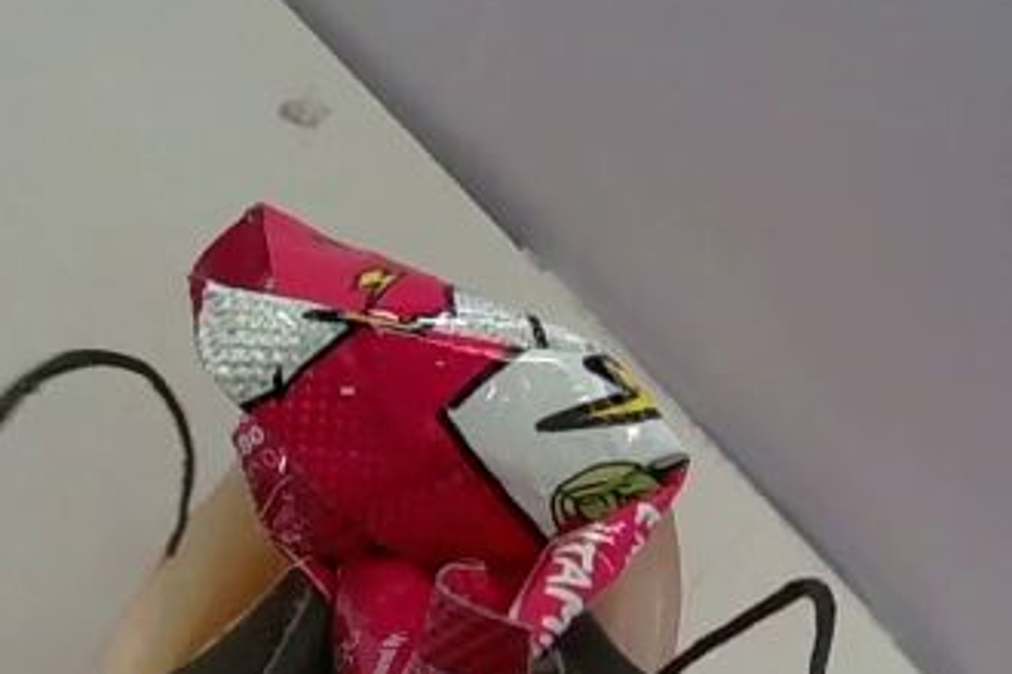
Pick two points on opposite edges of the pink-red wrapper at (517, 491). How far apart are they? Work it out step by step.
Physical size ≈ 4.2 cm
Endpoints: (291, 557), (680, 444)
Size in pixels = sqrt((680 - 291)^2 + (557 - 444)^2) = 405 px
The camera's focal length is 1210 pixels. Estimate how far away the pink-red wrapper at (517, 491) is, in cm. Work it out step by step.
Depth = focal length * physical size / size in pixels = 1210 * 4.2 / 405 = 12.5 cm
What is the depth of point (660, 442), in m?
0.118
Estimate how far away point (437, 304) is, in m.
0.118
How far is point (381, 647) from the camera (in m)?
0.116
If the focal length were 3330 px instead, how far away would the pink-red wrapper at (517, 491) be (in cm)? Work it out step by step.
Depth = focal length * physical size / size in pixels = 3330 * 4.2 / 405 = 34.5 cm
